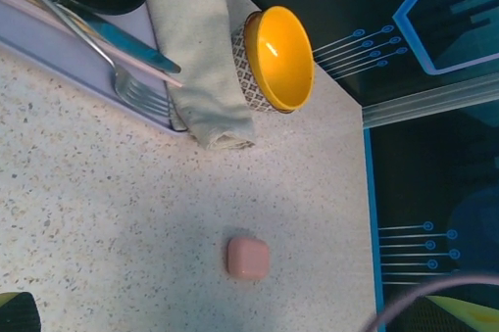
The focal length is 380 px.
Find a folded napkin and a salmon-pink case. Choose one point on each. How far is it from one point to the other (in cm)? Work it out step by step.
Folded napkin: at (197, 37), depth ~ 38.7 cm
Salmon-pink case: at (247, 258), depth ~ 40.0 cm
Gap across the image ~ 23.2 cm
Depth gap = 40.0 - 38.7 = 1.3 cm
Total distance = sqrt(gap across the image**2 + depth gap**2) = sqrt(23.2**2 + 1.3**2) = 23.2 cm
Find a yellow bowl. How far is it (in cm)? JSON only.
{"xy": [280, 57], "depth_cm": 45.5}
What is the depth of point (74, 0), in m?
0.29
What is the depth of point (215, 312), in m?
0.38
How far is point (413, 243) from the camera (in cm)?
75.7
